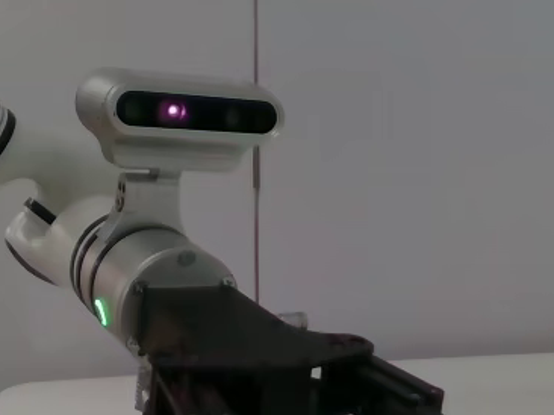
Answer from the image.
The distance between the lens and point [466, 164] is 84.9 cm.
Point [469, 62] lies at roughly 83.4 cm from the camera.
In this image, the depth of point [280, 94] is roughly 81.3 cm.
Looking through the camera, point [392, 127] is about 83.4 cm away.
In this image, the depth of point [497, 393] is roughly 77.3 cm.
As far as I can tell, point [6, 385] is 82.5 cm from the camera.
Point [354, 326] sits 86.0 cm from the camera.
Point [469, 62] and point [354, 326] are 26.6 cm apart.
